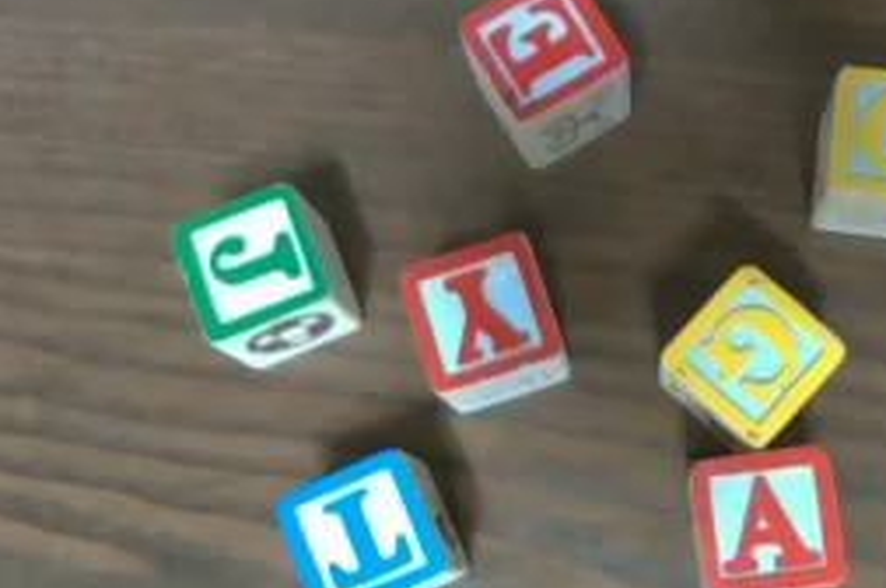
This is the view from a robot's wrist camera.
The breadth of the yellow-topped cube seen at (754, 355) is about 2.9 cm.
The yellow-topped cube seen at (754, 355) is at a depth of 24.8 cm.
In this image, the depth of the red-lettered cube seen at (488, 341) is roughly 25.0 cm.
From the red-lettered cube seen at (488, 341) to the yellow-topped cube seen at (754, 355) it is 5.8 cm.
